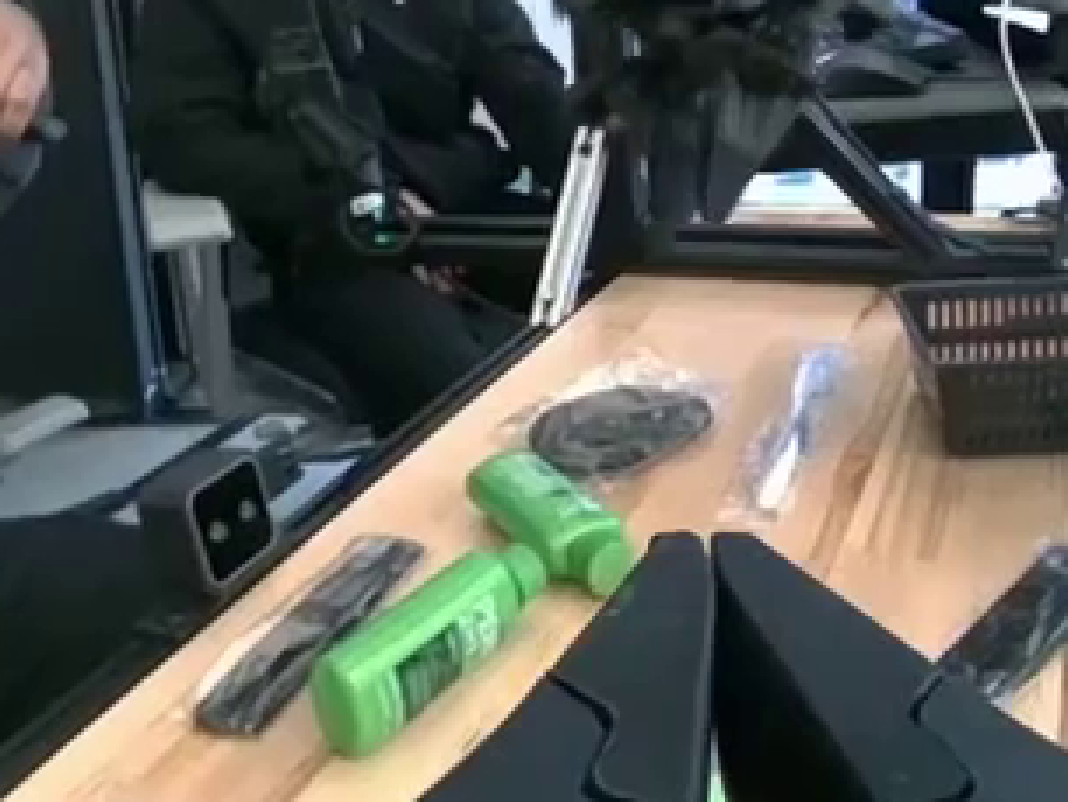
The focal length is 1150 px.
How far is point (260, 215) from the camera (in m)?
1.435
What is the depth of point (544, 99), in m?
1.646
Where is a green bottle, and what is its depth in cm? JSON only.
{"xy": [407, 653], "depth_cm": 37.4}
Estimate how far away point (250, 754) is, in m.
0.373
